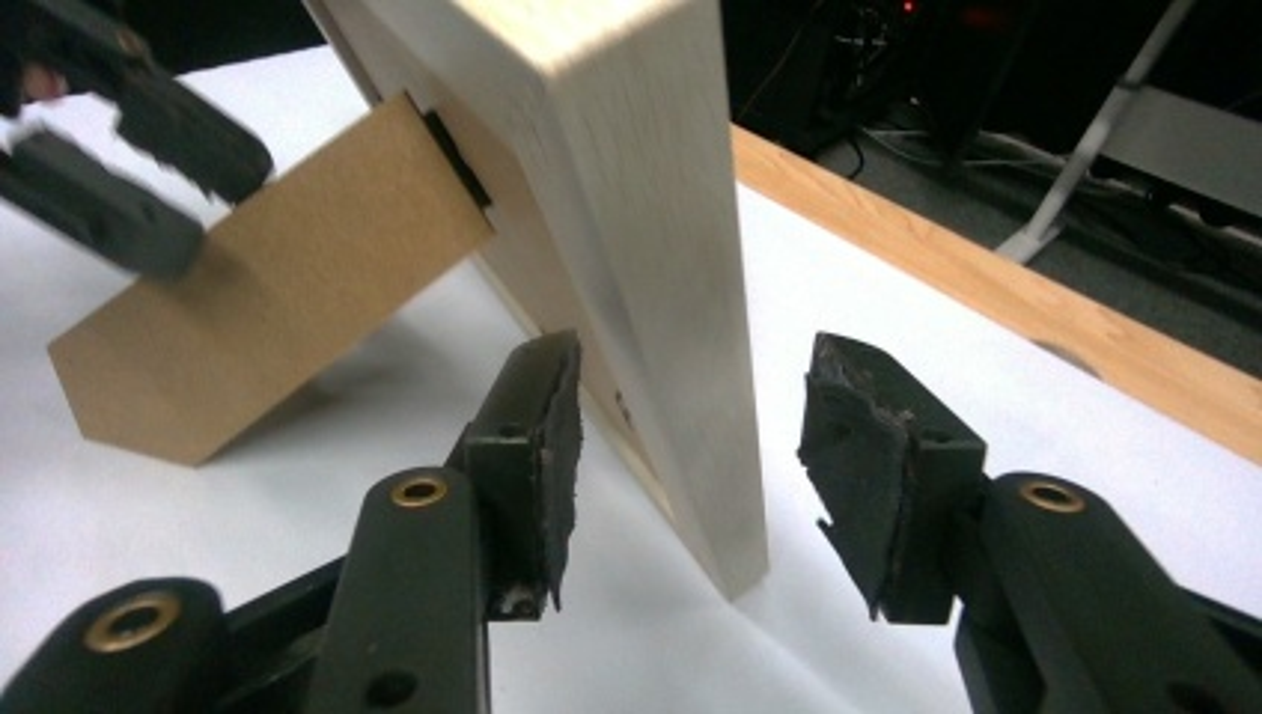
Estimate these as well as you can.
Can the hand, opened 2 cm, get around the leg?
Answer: no
